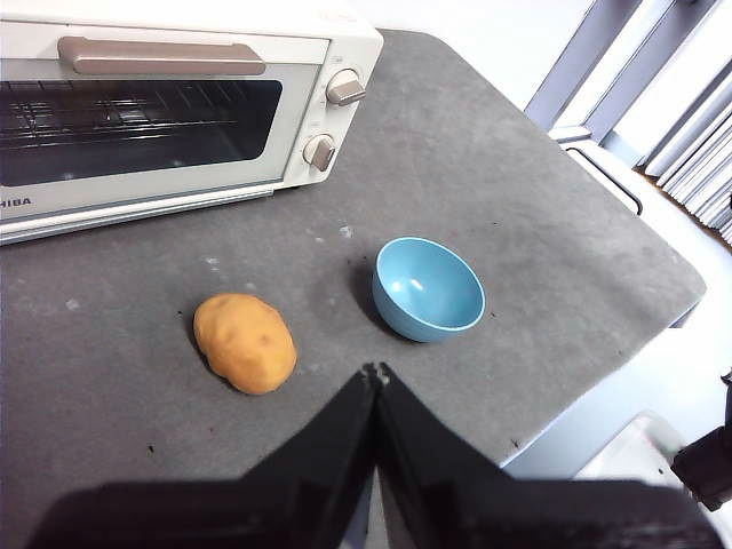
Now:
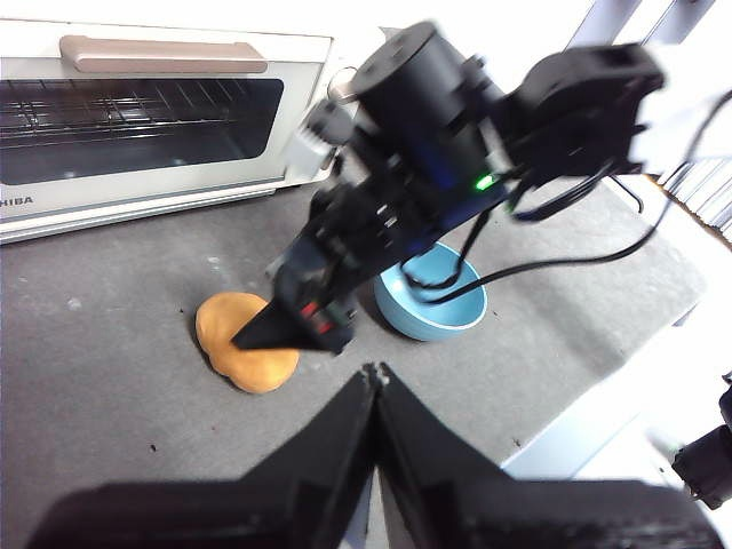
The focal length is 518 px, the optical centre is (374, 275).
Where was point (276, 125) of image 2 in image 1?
[274, 126]
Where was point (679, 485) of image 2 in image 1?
[679, 486]
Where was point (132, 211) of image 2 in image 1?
[131, 212]
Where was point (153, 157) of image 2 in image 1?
[153, 158]
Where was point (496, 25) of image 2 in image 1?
[495, 27]
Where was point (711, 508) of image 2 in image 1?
[711, 509]
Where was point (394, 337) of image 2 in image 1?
[392, 339]
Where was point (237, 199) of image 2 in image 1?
[236, 200]
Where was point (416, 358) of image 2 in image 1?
[415, 359]
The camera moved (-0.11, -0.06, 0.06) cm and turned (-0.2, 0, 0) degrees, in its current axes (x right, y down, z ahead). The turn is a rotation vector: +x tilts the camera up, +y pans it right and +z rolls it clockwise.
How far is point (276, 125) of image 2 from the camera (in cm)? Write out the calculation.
Match in image 1: (274, 126)
Lens distortion: small
With the camera's turn undone = (274, 126) rotated by (0.2, 0, 0) degrees = (274, 124)
Shift in x = 274 - 276 = -2 px, too small to triangulate
Estimated depth ≈ 49.3 cm
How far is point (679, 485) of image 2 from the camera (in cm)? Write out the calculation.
Match in image 1: (679, 486)
Lens distortion: small
With the camera's turn undone = (679, 486) rotated by (0.2, 0, 0) degrees = (679, 484)
Shift in y = 484 - 485 = -1 px, too small to triangulate
Estimated depth ≈ 60.2 cm
